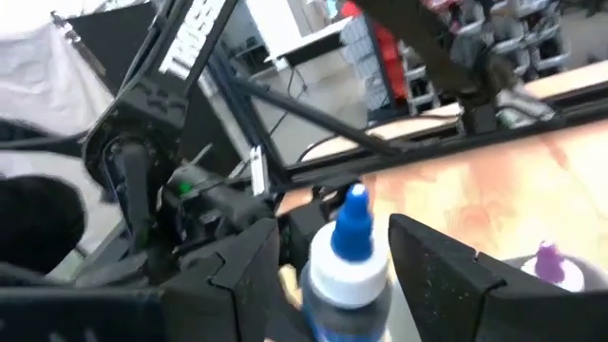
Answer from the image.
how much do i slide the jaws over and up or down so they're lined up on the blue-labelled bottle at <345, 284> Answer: 0.003 m to the right and 0.015 m down
